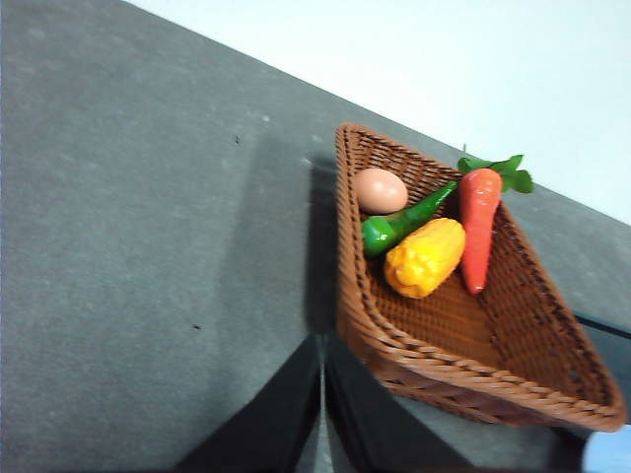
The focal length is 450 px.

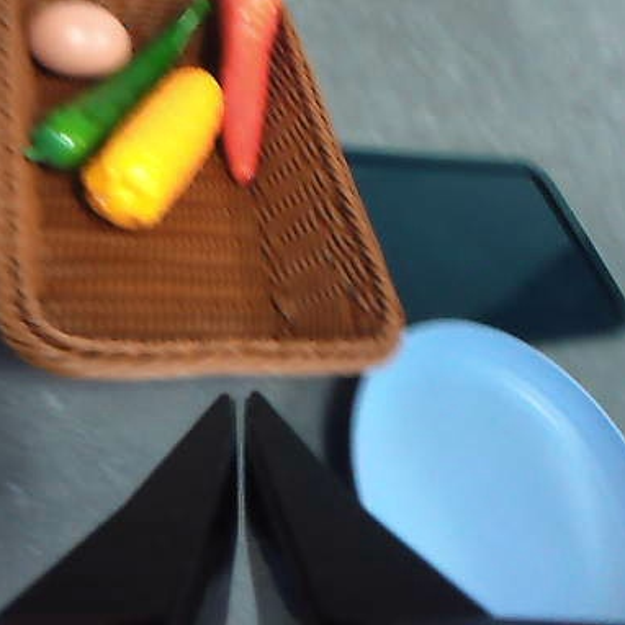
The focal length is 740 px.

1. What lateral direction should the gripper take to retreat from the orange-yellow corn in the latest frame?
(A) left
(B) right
B
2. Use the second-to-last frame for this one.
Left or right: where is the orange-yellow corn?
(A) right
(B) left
A
